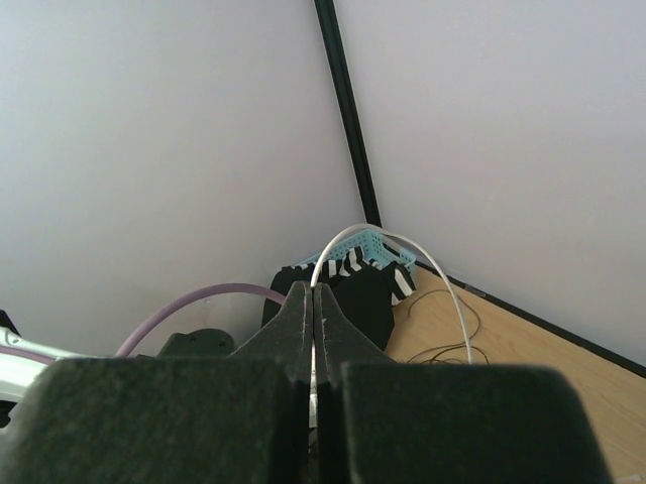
The picture puts point (227,20) at a depth of 76.3 cm.
Looking at point (114,343) and point (352,259), the camera sits closer to point (114,343).
Between point (579,319) and point (250,311), the one that lies farther from the camera is point (250,311).
The camera's distance to point (344,134) is greater than its distance to point (35,289) by 26.4 cm.
Point (250,311) and point (227,20) sit about 65.7 cm from each other.
The distance separating point (114,343) and point (344,134) is roughly 72.0 cm.
The distance separating point (579,319) and point (35,289) is roughly 102.3 cm.
